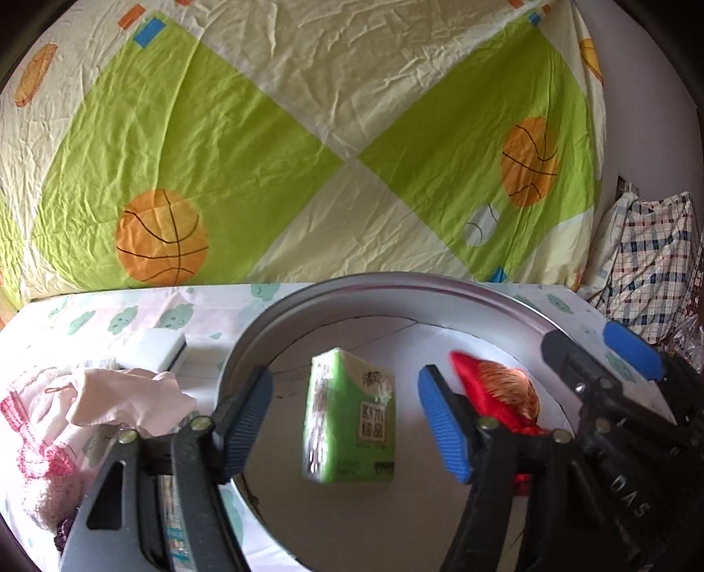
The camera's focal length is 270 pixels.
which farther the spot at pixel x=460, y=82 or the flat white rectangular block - The spot at pixel x=460, y=82
